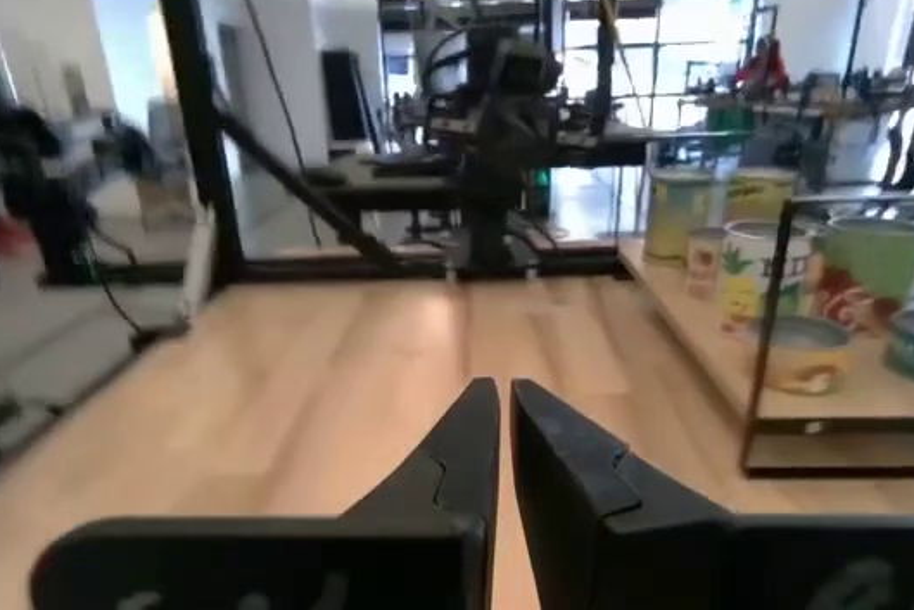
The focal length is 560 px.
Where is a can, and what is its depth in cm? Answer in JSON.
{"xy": [679, 187], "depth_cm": 59.6}
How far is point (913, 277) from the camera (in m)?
0.412
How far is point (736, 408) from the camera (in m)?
0.379
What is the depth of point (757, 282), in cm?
42.9
